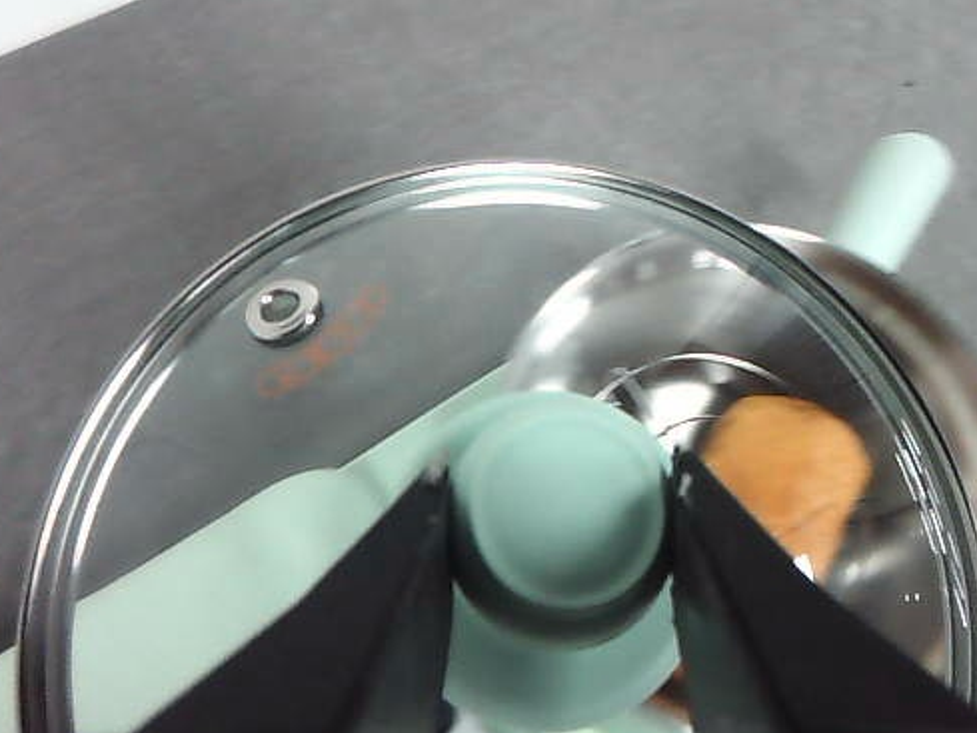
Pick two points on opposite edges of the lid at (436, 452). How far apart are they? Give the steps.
Real span ≈ 15.6 cm
Endpoints: (71, 451), (948, 454)
Span in the image = √((948 - 71)² + (454 - 451)²) = 877 px
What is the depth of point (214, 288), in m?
0.177
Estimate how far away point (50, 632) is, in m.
0.145
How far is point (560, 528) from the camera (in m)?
0.107
